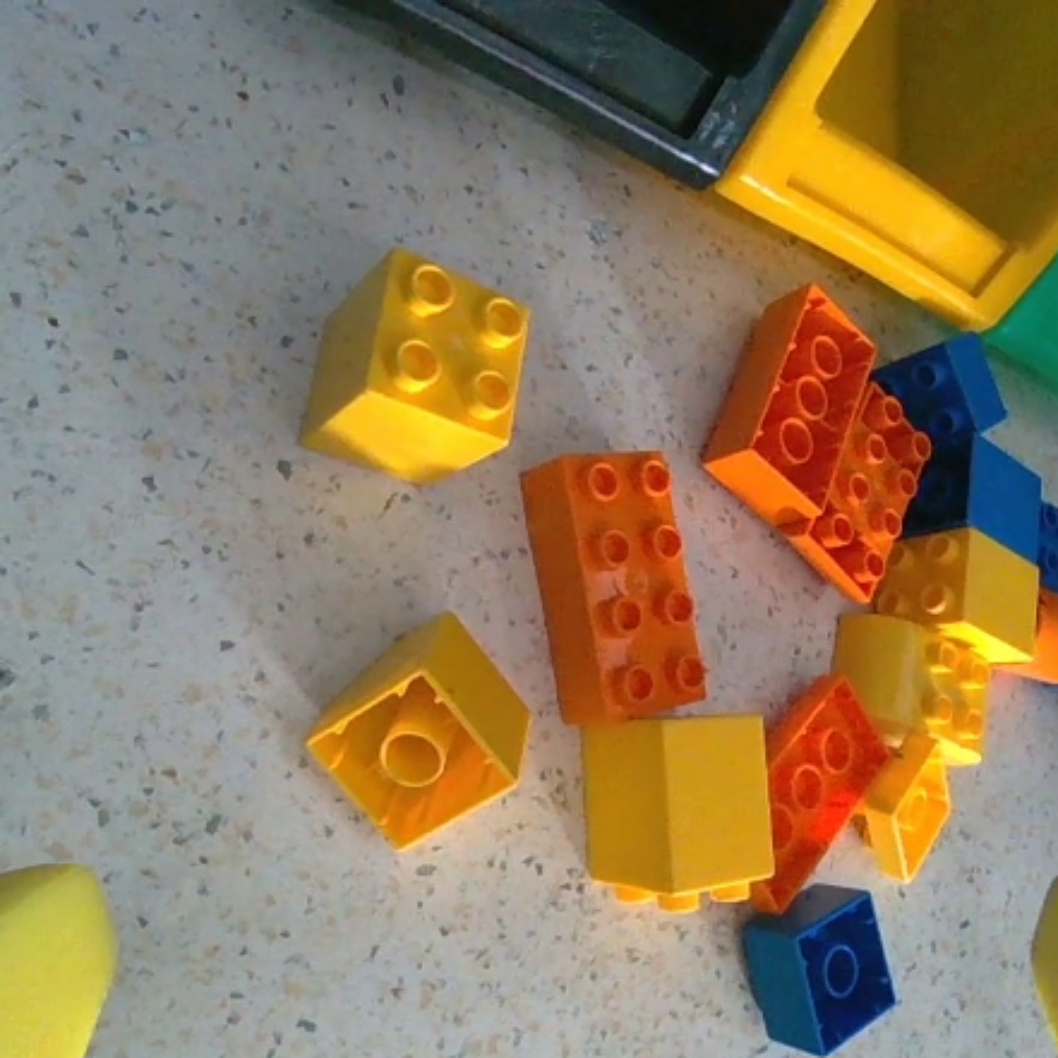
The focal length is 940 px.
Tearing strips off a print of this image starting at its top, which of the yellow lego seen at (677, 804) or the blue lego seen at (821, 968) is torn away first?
the yellow lego

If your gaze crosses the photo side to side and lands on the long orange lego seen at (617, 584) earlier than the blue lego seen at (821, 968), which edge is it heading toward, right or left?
right

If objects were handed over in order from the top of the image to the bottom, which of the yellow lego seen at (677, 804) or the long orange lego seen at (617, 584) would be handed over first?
the long orange lego

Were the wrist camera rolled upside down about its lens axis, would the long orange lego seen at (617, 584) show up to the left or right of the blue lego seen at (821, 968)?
right

